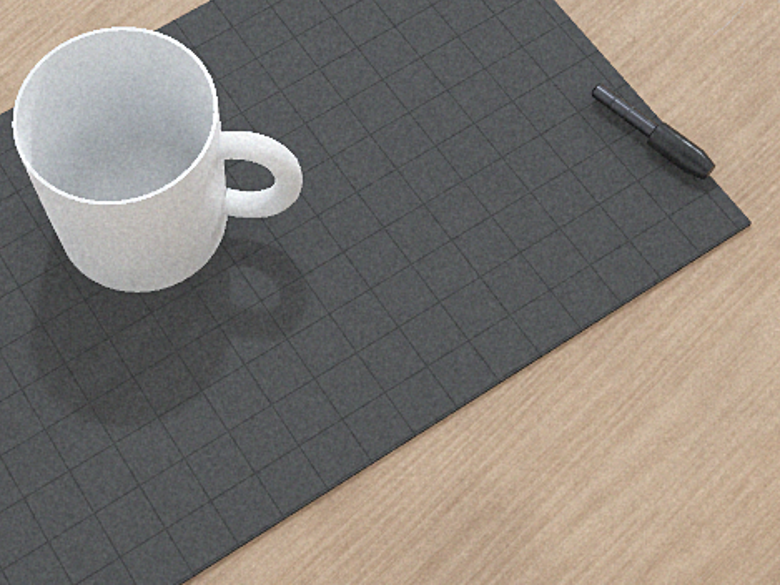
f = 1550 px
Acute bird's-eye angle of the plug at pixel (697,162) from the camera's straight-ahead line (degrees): 50 degrees
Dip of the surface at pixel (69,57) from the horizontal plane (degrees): 89 degrees
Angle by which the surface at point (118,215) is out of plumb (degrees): 1 degree
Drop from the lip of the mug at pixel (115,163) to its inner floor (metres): 0.074 m
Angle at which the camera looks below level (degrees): 66 degrees
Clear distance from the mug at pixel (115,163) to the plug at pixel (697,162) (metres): 0.130 m
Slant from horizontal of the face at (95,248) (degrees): 88 degrees
